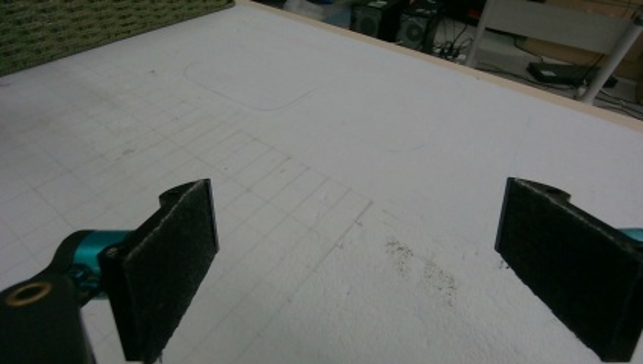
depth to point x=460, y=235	8.7 in.
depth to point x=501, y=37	93.0 in.
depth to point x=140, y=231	2.7 in.
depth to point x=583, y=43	58.1 in.
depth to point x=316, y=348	6.5 in.
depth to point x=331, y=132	11.8 in.
